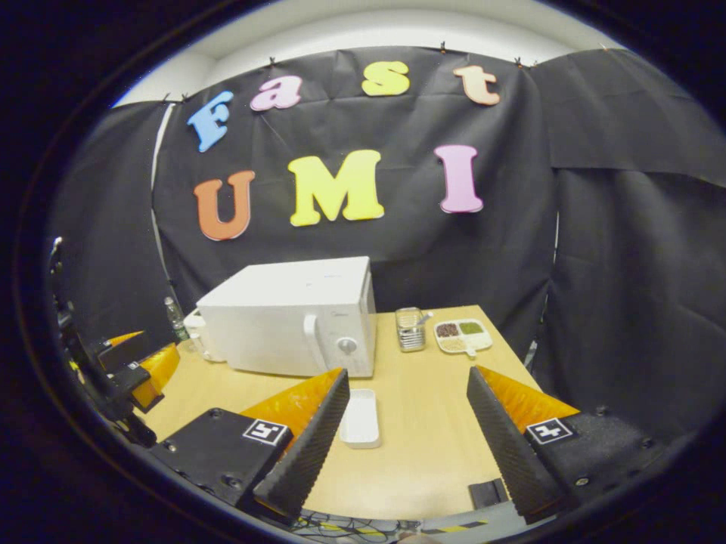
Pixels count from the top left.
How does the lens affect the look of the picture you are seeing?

It is a fisheye view, with curved distortion and dark rounded edges.

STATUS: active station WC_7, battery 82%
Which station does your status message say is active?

WC_7

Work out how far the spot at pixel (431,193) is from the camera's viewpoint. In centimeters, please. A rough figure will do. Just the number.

83

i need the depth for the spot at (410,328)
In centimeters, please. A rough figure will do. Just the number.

65

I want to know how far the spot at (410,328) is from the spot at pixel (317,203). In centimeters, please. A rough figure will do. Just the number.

63

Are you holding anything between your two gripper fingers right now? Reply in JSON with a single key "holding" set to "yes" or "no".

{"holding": "no"}

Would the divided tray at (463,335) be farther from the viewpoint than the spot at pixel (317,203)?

No

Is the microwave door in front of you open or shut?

Shut

